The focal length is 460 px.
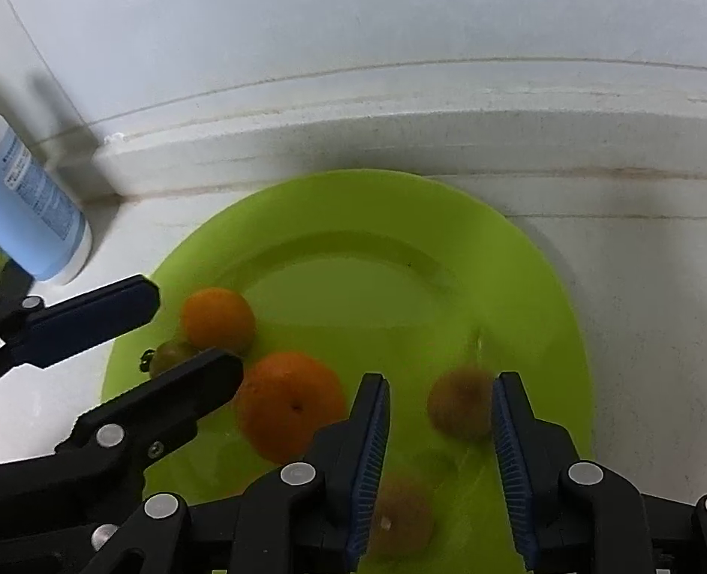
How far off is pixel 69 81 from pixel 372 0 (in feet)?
0.678

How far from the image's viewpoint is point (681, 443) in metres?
0.139

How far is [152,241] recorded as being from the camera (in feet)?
0.921

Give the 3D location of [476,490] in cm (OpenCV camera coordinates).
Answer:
(4.0, 7.1, 14.6)

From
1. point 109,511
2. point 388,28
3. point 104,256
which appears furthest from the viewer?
point 104,256

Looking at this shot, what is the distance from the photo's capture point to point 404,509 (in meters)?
0.135

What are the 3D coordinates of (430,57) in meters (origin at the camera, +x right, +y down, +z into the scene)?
(0.033, -0.107, 0.194)

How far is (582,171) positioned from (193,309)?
0.202 m

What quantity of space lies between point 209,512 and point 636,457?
151 millimetres

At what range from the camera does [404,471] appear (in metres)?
0.164

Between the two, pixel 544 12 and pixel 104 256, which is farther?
pixel 104 256

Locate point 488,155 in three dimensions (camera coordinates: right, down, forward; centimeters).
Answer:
(6.7, -6.7, 22.0)

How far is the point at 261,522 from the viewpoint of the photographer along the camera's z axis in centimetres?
6.9

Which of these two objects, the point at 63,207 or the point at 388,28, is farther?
the point at 63,207

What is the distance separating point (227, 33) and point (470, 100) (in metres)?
0.126

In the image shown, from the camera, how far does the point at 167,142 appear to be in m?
0.258

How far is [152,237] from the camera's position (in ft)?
0.926

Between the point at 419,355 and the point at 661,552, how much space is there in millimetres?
134

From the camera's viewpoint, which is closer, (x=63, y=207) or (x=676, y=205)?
(x=676, y=205)

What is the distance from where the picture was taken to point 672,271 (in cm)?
17.5

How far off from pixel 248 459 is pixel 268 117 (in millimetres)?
171

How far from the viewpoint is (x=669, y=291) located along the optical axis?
0.561 feet

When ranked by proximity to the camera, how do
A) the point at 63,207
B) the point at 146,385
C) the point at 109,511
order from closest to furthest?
the point at 109,511 < the point at 146,385 < the point at 63,207
